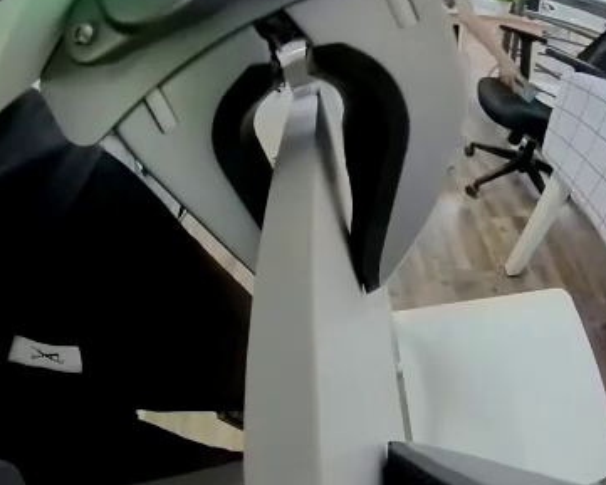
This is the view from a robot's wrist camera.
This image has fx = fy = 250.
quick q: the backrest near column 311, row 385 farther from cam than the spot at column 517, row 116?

No.

